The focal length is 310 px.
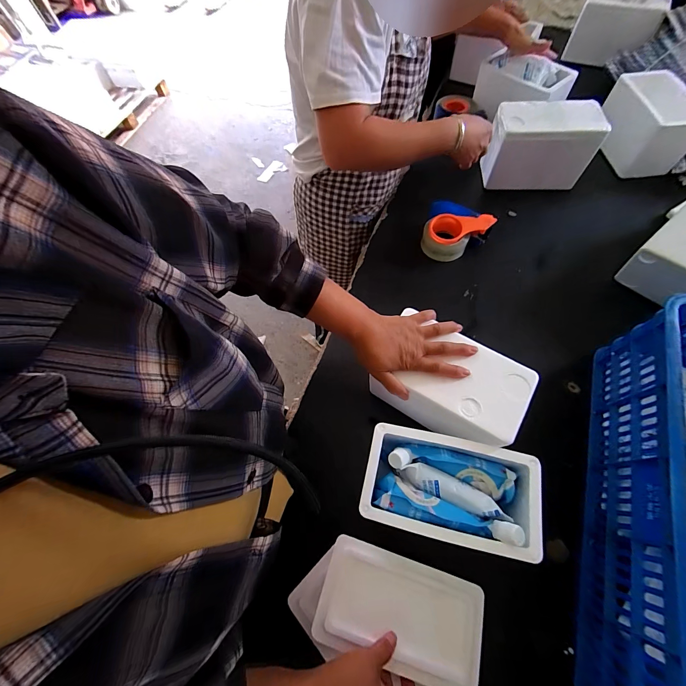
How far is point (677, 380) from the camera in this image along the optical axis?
1.350ft

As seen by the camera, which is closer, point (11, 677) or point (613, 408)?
point (11, 677)

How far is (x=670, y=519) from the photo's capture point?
37.4 cm

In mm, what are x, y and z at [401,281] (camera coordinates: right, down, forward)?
(137, -144, 730)

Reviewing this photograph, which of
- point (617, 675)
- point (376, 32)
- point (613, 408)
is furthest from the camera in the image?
point (613, 408)

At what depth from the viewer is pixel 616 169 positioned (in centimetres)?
80.7

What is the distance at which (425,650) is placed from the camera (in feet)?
1.339

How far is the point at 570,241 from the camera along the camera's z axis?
2.352 ft

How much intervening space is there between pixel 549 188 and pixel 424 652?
99.7 centimetres

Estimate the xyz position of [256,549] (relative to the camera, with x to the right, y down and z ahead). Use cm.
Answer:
(-7.4, 17.7, 26.9)

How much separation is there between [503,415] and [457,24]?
31.95 inches

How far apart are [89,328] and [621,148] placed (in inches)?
45.25

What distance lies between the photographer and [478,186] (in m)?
0.834

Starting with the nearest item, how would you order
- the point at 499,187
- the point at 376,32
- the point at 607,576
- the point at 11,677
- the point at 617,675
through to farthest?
1. the point at 11,677
2. the point at 617,675
3. the point at 607,576
4. the point at 376,32
5. the point at 499,187

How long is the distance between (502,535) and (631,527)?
0.198 m

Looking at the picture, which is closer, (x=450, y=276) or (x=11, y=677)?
(x=11, y=677)

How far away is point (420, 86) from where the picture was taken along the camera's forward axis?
66.3 centimetres

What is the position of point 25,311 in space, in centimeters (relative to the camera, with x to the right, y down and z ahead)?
(-15.6, -1.5, 15.4)

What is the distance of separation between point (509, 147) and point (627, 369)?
55.0 centimetres

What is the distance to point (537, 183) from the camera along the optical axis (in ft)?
2.642

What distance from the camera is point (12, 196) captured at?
0.499 ft

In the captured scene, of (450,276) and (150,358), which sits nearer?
(150,358)

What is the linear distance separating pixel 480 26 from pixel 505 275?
642 mm
